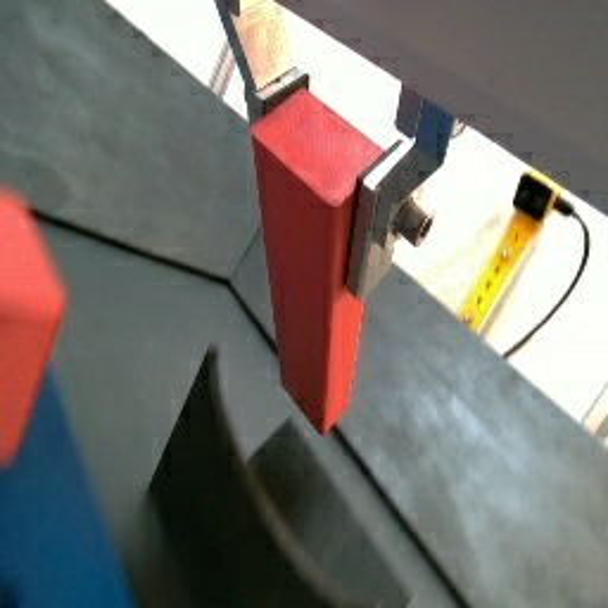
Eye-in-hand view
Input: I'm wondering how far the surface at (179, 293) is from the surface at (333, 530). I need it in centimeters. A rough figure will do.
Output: 27
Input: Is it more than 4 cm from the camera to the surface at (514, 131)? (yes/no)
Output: Yes
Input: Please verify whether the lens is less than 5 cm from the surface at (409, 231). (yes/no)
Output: No
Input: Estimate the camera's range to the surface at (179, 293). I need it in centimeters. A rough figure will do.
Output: 42
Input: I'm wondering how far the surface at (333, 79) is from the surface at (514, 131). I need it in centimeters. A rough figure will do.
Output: 75
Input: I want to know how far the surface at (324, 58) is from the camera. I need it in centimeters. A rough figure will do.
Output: 76
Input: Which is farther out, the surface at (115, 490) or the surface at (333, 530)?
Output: surface at (333, 530)
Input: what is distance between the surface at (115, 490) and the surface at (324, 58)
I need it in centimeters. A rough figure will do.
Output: 74
